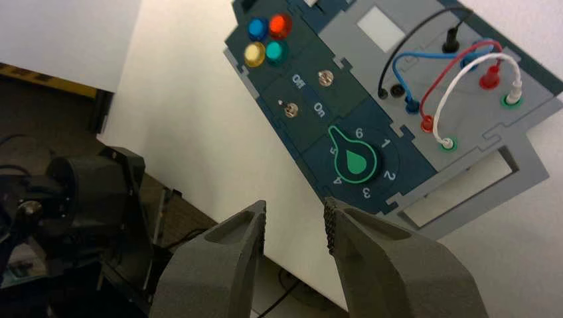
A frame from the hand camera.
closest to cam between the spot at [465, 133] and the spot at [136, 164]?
spot at [465, 133]
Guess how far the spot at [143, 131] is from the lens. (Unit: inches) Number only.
25.4
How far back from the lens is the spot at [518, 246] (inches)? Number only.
11.1
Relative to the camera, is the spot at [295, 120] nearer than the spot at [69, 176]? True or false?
True.
